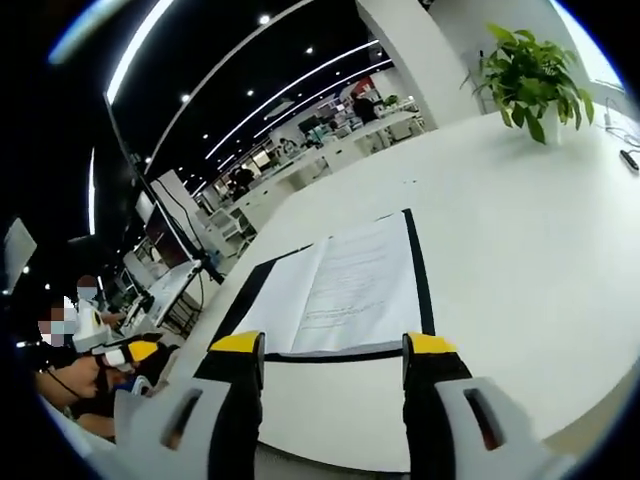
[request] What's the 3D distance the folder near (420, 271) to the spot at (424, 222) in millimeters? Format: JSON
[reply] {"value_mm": 127}
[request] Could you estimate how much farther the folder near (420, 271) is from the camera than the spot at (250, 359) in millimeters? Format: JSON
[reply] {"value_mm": 208}
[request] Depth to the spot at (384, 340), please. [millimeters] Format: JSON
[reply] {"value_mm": 217}
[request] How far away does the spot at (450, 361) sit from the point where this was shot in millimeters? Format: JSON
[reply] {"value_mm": 71}
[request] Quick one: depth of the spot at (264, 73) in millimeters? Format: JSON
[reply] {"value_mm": 3114}
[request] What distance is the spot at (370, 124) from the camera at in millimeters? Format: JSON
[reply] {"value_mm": 3219}
